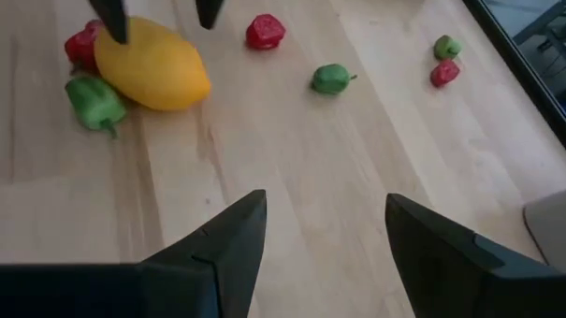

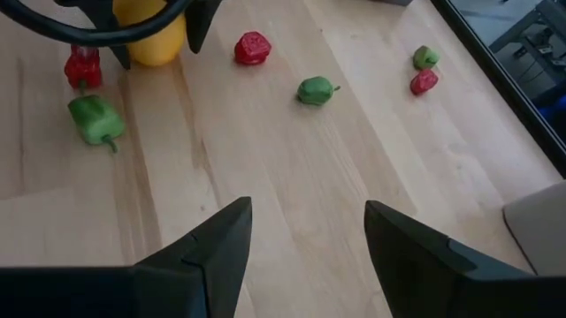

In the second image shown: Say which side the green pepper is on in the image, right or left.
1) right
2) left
2
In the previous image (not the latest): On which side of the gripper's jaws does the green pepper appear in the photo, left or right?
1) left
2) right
1
